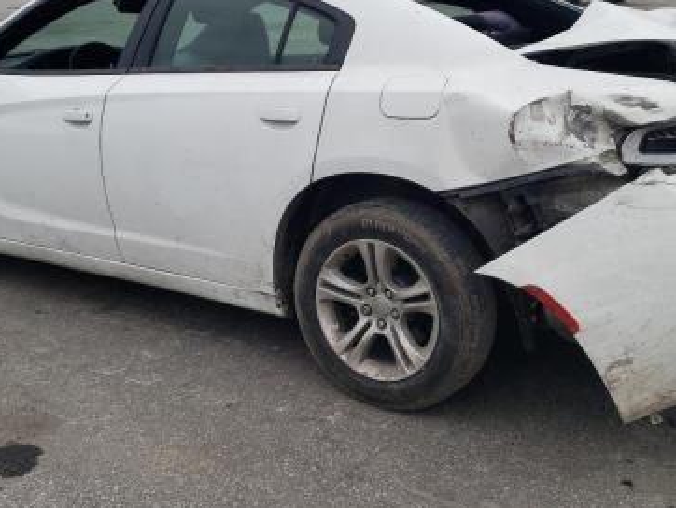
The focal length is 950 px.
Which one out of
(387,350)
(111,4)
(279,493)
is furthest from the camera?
(111,4)

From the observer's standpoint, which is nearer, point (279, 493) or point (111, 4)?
point (279, 493)

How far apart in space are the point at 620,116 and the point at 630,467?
42.0 inches

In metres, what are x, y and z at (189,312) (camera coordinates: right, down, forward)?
(-0.65, 0.26, 4.18)

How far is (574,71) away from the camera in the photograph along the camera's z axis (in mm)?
2988

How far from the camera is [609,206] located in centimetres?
268

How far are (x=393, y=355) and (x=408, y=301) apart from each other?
0.26 m

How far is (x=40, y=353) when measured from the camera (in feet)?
12.4

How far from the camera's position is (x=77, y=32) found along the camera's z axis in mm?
4345

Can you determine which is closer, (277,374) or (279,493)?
(279,493)

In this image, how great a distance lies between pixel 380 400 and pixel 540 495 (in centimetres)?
67

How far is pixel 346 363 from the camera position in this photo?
3331 mm

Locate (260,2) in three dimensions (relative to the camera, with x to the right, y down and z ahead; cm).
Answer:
(-29, -94, 353)

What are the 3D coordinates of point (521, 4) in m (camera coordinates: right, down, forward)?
(0.79, -1.07, 4.06)

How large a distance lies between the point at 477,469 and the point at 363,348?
0.59 m

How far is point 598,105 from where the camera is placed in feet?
8.98

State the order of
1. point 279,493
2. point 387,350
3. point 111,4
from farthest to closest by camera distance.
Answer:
point 111,4
point 387,350
point 279,493

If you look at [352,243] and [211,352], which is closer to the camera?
[352,243]

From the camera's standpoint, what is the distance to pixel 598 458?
3.00 metres

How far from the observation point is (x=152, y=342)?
387 cm

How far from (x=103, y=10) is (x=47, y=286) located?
1.33m

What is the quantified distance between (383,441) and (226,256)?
0.93 meters

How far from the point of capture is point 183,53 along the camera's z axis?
3.66 metres
